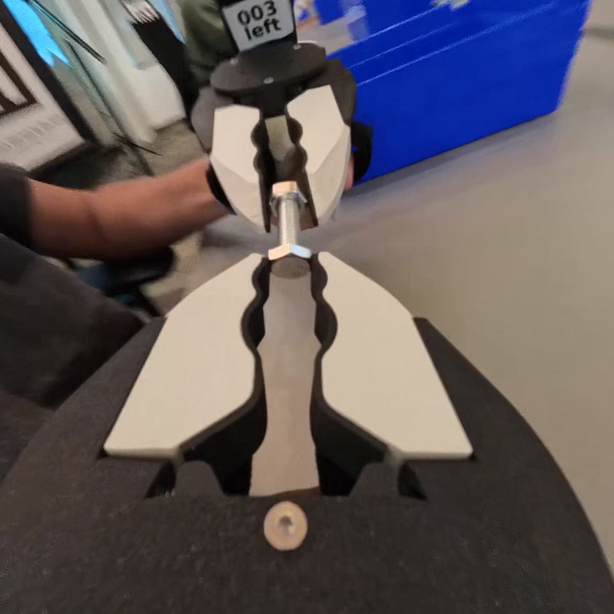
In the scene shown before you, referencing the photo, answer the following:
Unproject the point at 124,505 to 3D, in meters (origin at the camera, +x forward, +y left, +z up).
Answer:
(0.056, 0.029, -0.031)

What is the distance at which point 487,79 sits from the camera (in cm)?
33.1

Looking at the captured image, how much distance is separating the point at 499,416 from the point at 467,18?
588 mm

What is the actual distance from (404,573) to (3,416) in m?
0.257

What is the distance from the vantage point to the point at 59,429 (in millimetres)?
65

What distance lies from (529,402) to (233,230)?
337 millimetres

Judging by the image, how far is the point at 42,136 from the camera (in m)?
0.525

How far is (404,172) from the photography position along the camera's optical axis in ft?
1.266

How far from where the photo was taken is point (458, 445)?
0.067m

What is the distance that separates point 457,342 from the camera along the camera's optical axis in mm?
224

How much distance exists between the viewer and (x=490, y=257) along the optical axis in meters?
0.263

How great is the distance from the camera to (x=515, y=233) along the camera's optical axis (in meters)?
0.273

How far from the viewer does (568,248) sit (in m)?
0.248

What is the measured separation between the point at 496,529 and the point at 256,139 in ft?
0.605

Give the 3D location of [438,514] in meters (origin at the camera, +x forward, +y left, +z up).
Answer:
(0.054, -0.019, -0.030)

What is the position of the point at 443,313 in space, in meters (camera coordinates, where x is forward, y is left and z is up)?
(0.242, -0.092, -0.003)
